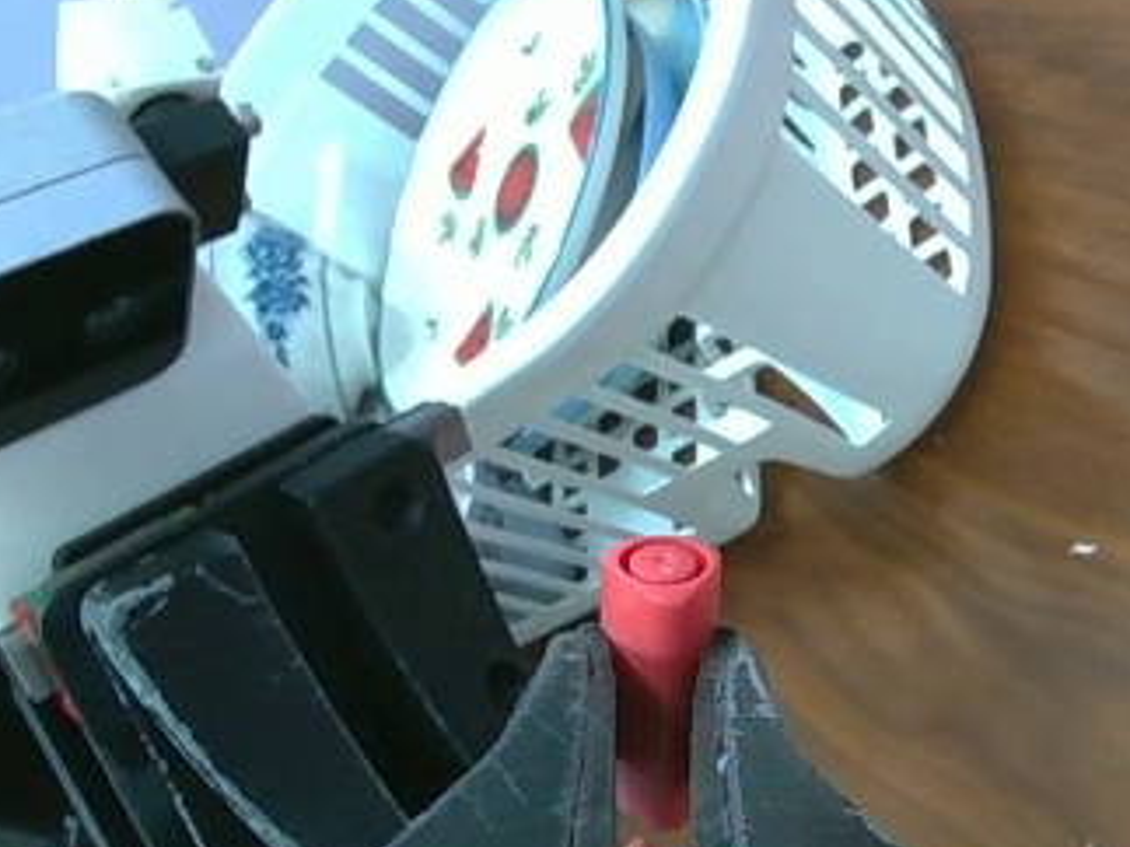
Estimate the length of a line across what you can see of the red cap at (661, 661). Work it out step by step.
Real size ≈ 3.0 cm
Edge pixels: (661, 537), (661, 827)
Size in the image = 827 − 537 = 290 px
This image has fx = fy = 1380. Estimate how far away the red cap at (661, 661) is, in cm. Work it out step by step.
Depth = focal length × real size ÷ size in the image = 1380 × 3.0 ÷ 290 = 14.3 cm
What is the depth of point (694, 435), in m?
0.43
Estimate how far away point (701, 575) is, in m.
0.14
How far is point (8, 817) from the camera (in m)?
0.30
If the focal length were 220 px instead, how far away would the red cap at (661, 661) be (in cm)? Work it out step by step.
Depth = focal length × real size ÷ size in the image = 220 × 3.0 ÷ 290 = 2.3 cm
